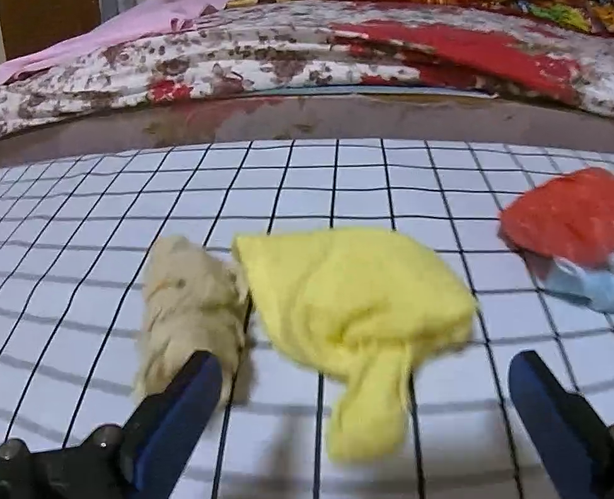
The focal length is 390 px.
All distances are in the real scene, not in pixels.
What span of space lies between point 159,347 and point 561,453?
15.0 centimetres

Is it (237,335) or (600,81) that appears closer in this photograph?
(237,335)

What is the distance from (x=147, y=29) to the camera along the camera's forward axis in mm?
614

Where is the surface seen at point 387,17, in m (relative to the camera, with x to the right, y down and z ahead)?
(0.136, -0.432, 0.616)

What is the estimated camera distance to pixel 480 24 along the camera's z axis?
606mm

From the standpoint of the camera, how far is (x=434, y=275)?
0.552 feet

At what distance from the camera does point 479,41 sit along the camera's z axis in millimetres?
427

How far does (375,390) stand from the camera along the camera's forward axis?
0.15m

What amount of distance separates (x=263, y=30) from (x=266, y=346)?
37.3 centimetres

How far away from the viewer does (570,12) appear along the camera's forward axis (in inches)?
33.09

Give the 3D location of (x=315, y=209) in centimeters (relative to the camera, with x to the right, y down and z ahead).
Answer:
(0.6, -3.1, 29.9)

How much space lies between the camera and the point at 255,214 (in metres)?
0.30

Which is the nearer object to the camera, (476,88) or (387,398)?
(387,398)

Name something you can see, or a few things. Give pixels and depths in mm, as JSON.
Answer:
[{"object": "grid-patterned table", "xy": [58, 221], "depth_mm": 314}, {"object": "beige wad", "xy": [188, 306], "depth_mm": 174}, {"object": "blue wrapper", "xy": [604, 287], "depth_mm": 179}, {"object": "crumpled yellow cloth", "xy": [355, 297], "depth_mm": 170}, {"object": "red plastic bag", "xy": [572, 215], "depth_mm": 184}]

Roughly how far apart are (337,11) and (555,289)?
0.70 meters

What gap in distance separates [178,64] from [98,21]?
5.555 feet

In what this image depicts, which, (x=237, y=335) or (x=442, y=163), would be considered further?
(x=442, y=163)

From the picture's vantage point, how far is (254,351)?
0.20 meters
